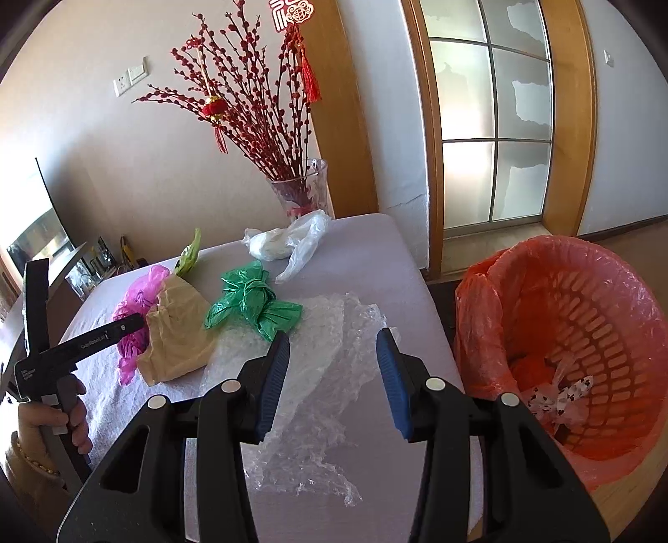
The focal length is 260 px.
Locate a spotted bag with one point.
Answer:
(560,397)

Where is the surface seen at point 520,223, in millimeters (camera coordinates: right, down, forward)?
(1200, -308, 1315)

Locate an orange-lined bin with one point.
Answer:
(576,343)

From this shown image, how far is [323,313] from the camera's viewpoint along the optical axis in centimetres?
24.7

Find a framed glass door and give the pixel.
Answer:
[497,125]

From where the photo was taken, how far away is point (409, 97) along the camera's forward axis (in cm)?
66.5

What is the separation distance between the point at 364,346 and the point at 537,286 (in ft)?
0.812

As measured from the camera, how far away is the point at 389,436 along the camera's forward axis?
0.480 feet

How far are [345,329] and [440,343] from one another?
0.278ft

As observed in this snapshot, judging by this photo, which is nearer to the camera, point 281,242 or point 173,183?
point 281,242

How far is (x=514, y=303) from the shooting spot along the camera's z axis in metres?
0.264

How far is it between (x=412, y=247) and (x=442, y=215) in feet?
0.631

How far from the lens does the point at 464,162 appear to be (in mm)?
1090

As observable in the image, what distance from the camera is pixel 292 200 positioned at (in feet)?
1.729

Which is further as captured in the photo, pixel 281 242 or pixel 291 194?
pixel 291 194

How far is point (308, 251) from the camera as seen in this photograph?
0.284m

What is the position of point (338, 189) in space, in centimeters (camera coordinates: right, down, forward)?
(1.8, -28.4, 85.7)

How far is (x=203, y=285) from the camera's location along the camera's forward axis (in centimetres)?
32.8

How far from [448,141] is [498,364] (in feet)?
3.901

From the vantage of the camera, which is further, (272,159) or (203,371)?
(272,159)
